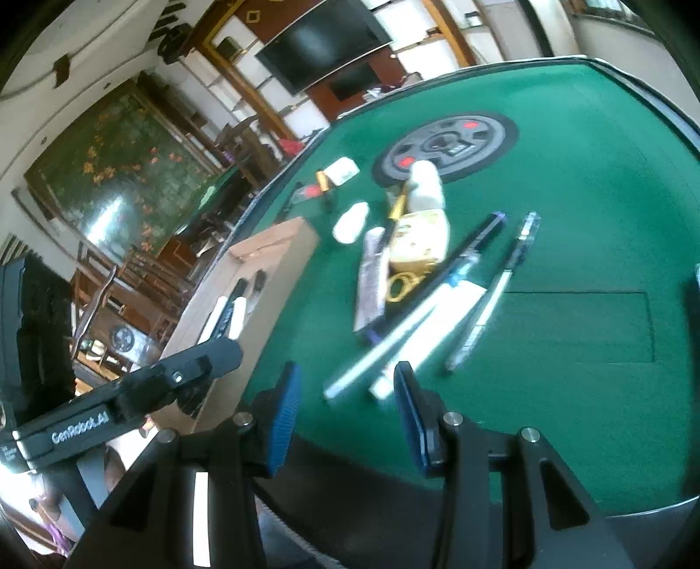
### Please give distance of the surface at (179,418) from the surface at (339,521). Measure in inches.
9.4

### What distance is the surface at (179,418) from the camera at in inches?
10.2

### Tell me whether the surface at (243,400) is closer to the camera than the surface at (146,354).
Yes

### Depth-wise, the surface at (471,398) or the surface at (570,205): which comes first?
surface at (471,398)

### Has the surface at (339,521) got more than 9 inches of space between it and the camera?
No

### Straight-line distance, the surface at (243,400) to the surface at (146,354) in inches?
33.0

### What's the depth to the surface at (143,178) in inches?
85.9

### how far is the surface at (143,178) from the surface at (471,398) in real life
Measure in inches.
134.4

